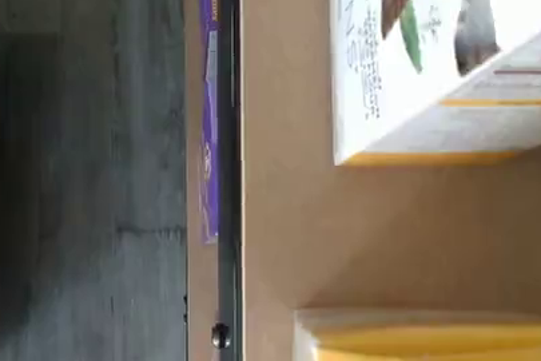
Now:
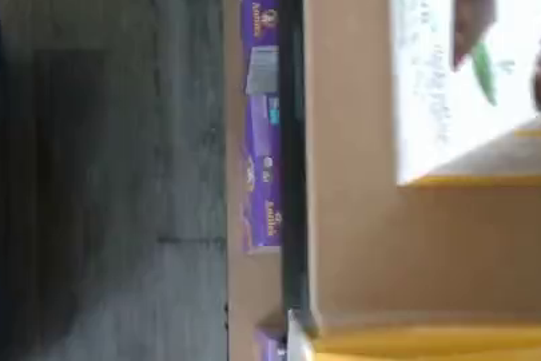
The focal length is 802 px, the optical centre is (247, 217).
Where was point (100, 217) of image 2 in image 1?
[57, 206]
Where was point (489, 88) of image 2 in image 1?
[415, 54]
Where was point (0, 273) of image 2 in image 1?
out of view
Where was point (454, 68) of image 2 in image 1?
[384, 35]
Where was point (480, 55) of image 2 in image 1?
[407, 18]
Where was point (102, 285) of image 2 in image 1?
[58, 275]
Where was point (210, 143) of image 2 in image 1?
[170, 131]
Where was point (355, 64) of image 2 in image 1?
[292, 37]
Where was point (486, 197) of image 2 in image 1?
[428, 178]
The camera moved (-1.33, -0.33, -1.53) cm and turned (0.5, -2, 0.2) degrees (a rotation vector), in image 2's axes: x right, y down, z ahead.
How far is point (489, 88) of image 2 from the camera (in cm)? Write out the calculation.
Match in image 1: (415, 54)
Lens distortion: small
With the camera's turn undone = (415, 54) rotated by (-0.5, 2, -0.2) degrees = (444, 59)
Shift in x = 444 - 489 = -45 px
Pixels from centre = 444 - 247 = 197 px
Depth = (focal length * move right - pixels from centre * move ahead) / shift = (802 * (-1.33) - 197 * (-1.53)) / (-45) = (-1066.66 - (-301.41)) / (-45) = -765.25 / (-45) = 17.0 cm
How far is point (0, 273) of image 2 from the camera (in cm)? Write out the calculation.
Match in image 1: out of view, so can't triangulate
Estimated depth: about 96.3 cm
